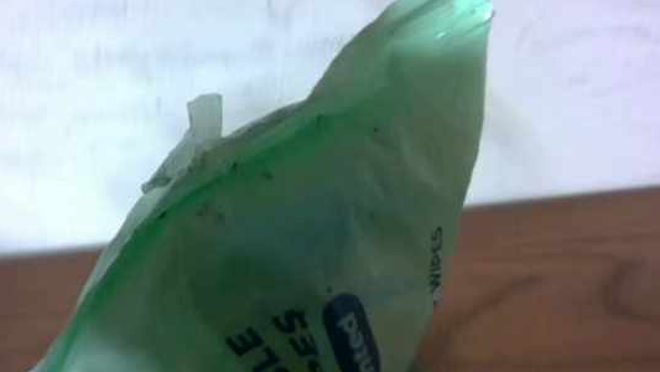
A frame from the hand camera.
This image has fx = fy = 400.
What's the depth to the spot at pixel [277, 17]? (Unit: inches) Somewhere near 7 inches.
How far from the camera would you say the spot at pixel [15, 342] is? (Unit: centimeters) 23 centimeters.
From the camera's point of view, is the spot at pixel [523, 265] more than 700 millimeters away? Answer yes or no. No
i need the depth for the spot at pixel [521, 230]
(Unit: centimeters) Around 31 centimeters.
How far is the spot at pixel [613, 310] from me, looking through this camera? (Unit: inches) The spot at pixel [613, 310] sits about 11 inches away.
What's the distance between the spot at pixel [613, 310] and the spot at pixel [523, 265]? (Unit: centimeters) Roughly 6 centimeters.
